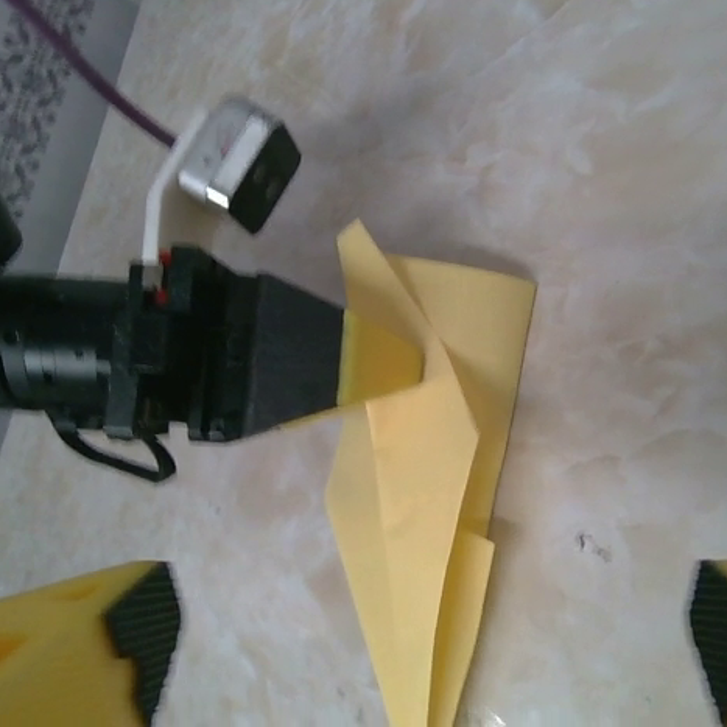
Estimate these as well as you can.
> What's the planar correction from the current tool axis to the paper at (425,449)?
Left: 0.003 m and down: 0.069 m.
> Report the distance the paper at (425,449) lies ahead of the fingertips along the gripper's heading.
Roughly 0.140 m.
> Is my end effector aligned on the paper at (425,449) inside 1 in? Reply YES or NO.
NO.
